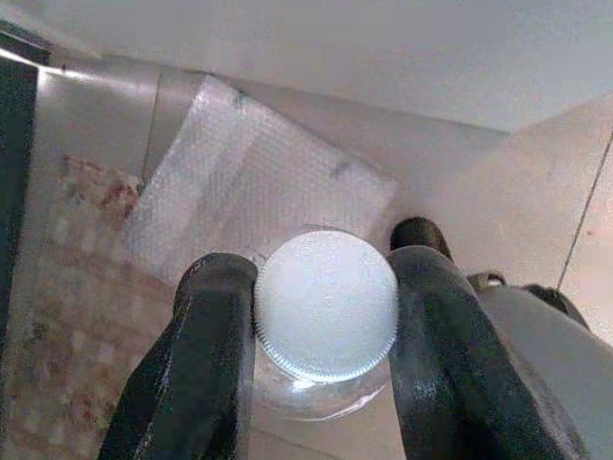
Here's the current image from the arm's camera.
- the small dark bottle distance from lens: no small dark bottle in this image
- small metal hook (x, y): no small metal hook visible
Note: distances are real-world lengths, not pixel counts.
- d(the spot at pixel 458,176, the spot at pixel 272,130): 25.0 cm
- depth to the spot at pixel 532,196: 61.1 cm
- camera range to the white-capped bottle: 8.4 cm
